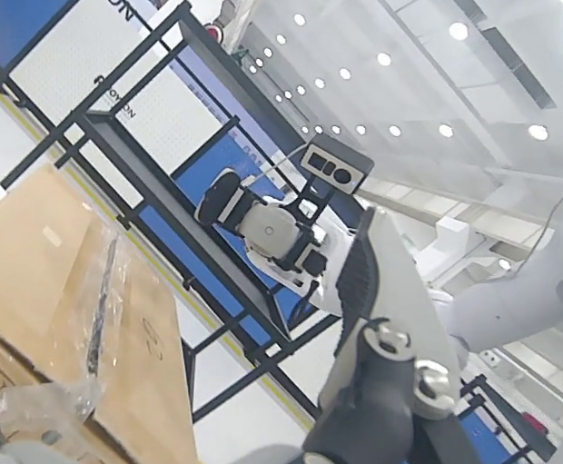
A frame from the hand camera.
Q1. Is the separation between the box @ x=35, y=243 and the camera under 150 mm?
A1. no

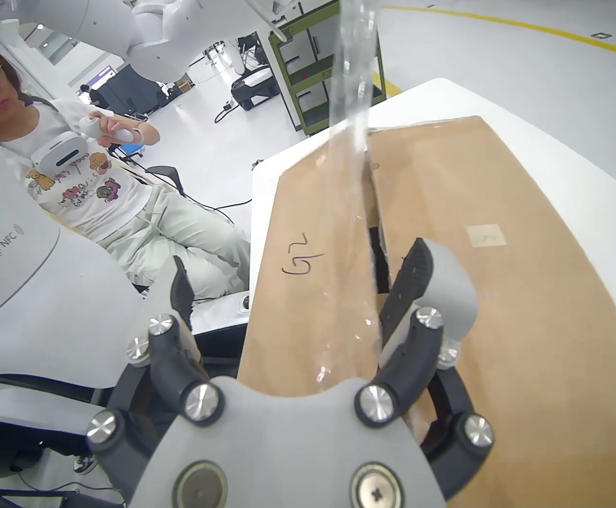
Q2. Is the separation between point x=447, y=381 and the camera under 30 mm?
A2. no

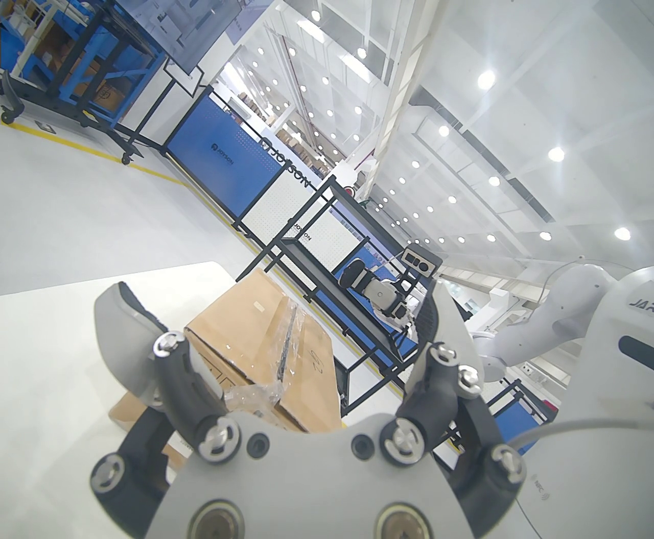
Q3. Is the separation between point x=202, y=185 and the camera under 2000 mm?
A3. no

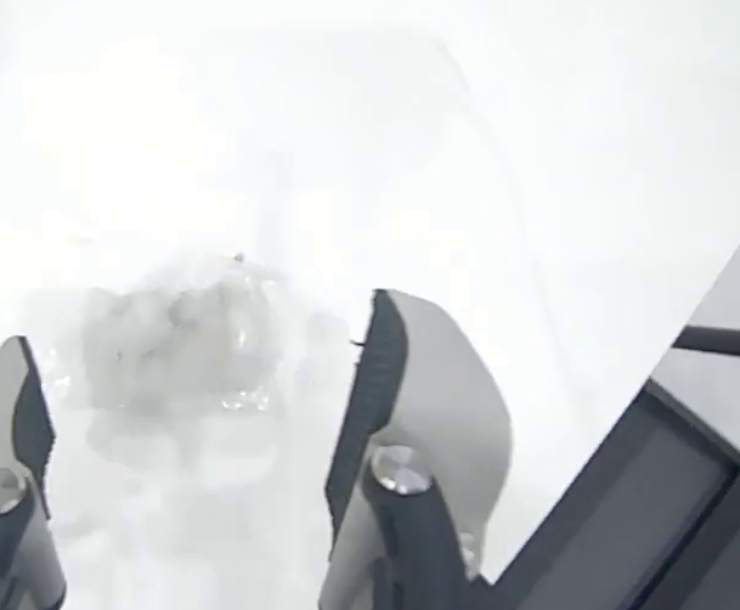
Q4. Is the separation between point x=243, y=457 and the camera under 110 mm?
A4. no

